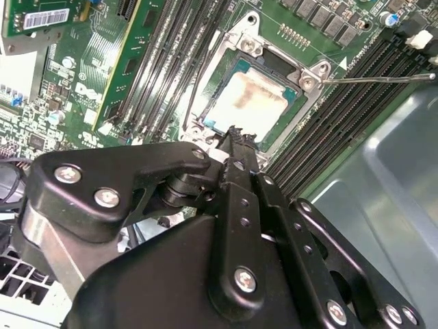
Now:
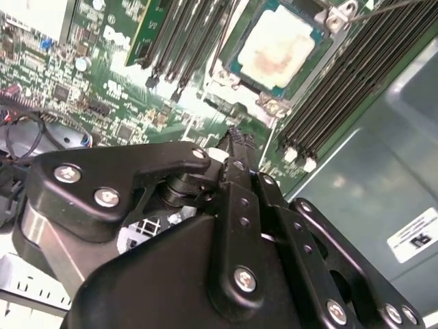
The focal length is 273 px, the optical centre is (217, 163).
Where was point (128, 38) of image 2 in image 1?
[100, 94]
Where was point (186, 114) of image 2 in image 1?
hidden
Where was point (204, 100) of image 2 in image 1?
hidden
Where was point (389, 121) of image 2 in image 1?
[364, 179]
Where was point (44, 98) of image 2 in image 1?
[20, 146]
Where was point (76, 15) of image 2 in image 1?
[46, 72]
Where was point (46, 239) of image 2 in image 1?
on the gripper
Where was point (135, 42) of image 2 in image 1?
[102, 108]
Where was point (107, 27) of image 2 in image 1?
[78, 83]
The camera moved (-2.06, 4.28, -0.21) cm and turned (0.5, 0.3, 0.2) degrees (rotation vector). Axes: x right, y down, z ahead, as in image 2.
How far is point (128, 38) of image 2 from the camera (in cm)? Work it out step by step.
Match in image 1: (100, 94)
Lens distortion: small
Without the rotation = (100, 94) rotated by (-0.5, -0.3, -0.2) degrees = (98, 97)
Shift in y = 97 − 38 = 59 px
Pixels from centre = 97 − 163 = -66 px
Depth = (focal length × move down − pixels from centre × move ahead) / shift = (273 × 4.28 − (-66) × (-0.21)) / 59 = (1168.44 − 13.86) / 59 = 1154.58 / 59 = 19.6 cm
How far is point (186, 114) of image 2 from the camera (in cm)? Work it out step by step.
Match in image 1: hidden, so can't triangulate
Estimated depth ≈ 22.6 cm
